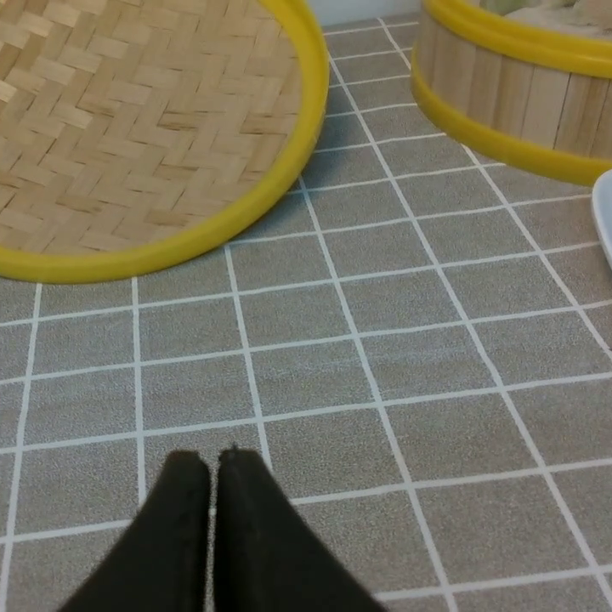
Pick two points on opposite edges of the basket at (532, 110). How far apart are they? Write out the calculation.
True size ≈ 7.1 cm
Edge pixels: (561, 180), (586, 38)
Apparent size = √((586 - 561)² + (180 - 38)²) = 144 px
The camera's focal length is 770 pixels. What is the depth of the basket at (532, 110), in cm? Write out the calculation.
Distance from the camera = focal length · true size / apparent size = 770 · 7.1 / 144 = 38.0 cm
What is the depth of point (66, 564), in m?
0.26
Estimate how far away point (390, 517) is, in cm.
26.2
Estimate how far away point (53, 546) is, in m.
0.27
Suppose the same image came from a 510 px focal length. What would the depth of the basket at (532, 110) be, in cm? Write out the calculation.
Distance from the camera = focal length · true size / apparent size = 510 · 7.1 / 144 = 25.1 cm
